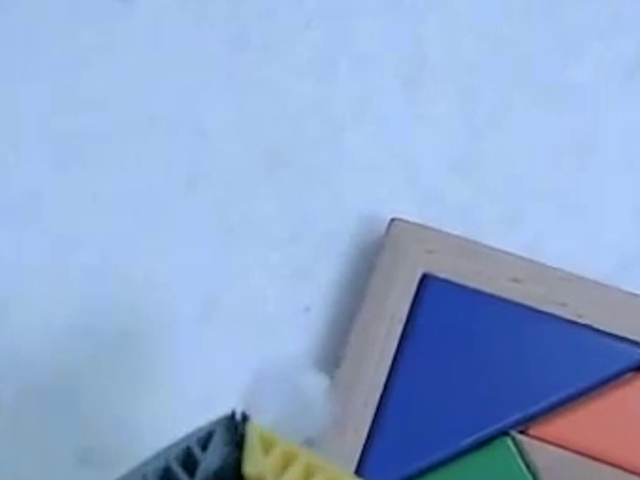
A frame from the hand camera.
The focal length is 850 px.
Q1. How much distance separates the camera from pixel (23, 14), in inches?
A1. 7.7 in

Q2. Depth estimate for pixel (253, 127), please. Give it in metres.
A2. 0.189 m

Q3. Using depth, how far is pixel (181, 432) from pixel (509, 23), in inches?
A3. 4.6 in

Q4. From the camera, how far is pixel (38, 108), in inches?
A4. 7.4 in

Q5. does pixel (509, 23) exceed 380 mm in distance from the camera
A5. no

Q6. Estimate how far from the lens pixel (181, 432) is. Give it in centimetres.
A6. 16.5 cm

